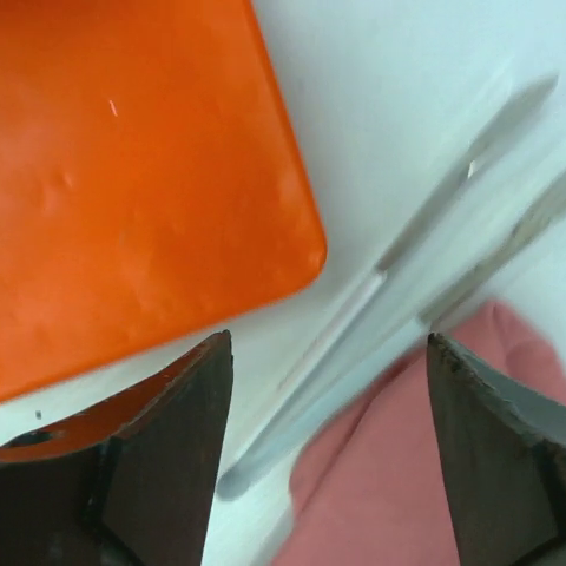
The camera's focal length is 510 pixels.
the pink cloth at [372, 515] lateral offset from jaws: Right by 22 millimeters
the pink cloth depth estimate: 274 millimeters
